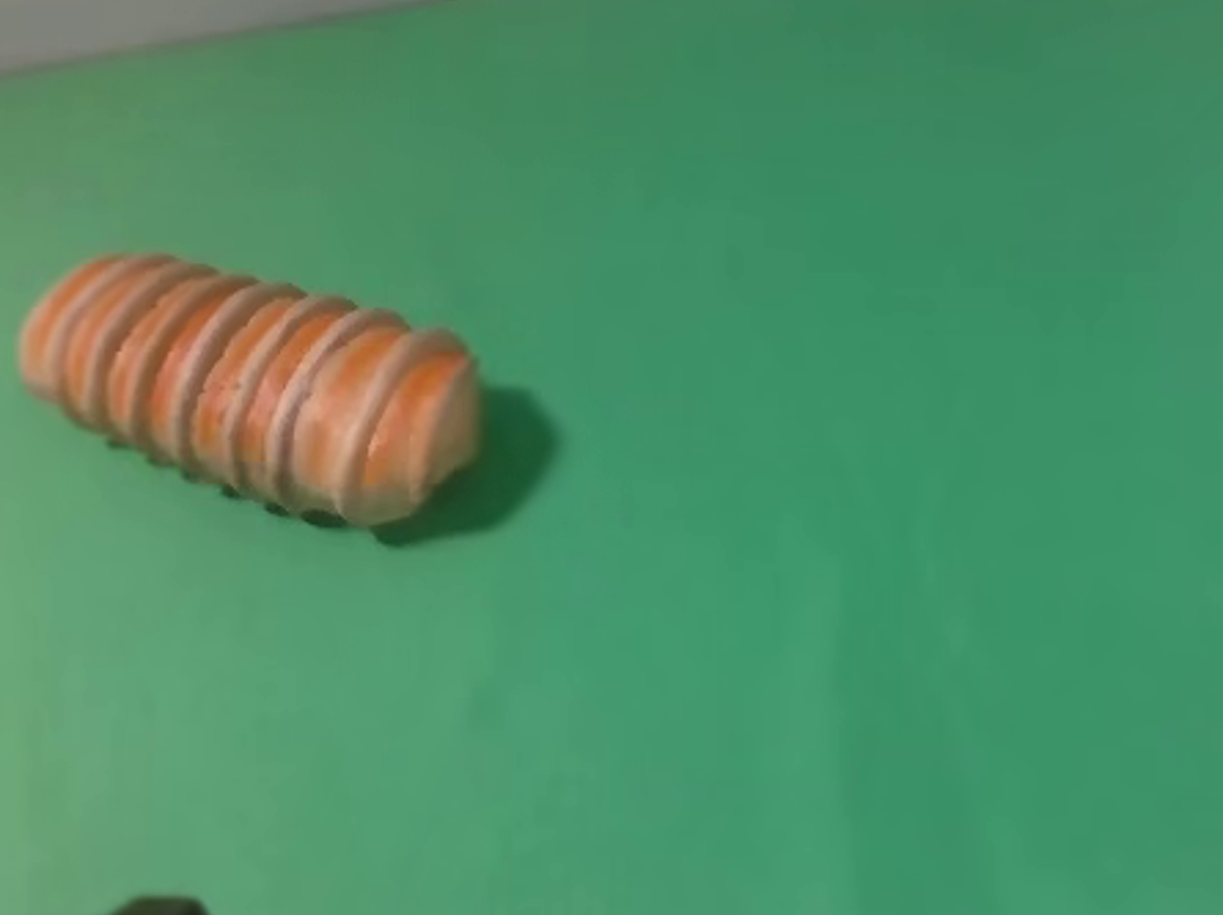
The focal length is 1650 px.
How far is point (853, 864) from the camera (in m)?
0.382
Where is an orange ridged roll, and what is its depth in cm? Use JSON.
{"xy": [289, 397], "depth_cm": 44.3}
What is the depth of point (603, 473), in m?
0.470
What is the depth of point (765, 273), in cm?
51.7
